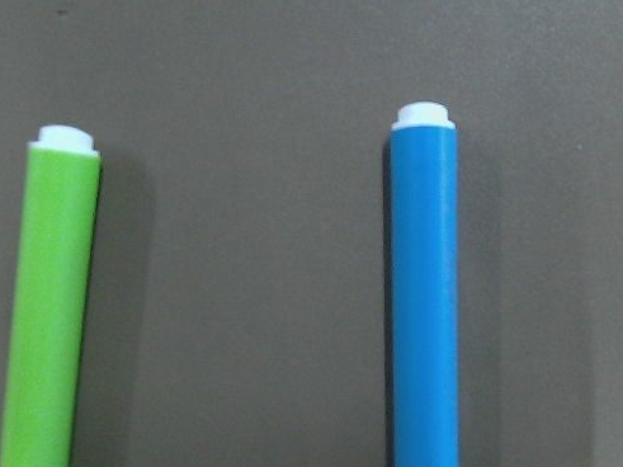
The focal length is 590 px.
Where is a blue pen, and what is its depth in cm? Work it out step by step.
Position in the image: (423, 138)
Endpoints: (393, 324), (455, 324)
Apparent size = 455 - 393 = 62 px
True size ≈ 1.5 cm
Depth = focal length * true size / apparent size = 590 * 1.5 / 62 = 14.3 cm
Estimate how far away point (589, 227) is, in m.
0.150
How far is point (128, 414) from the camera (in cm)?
15.0
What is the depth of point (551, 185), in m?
0.150
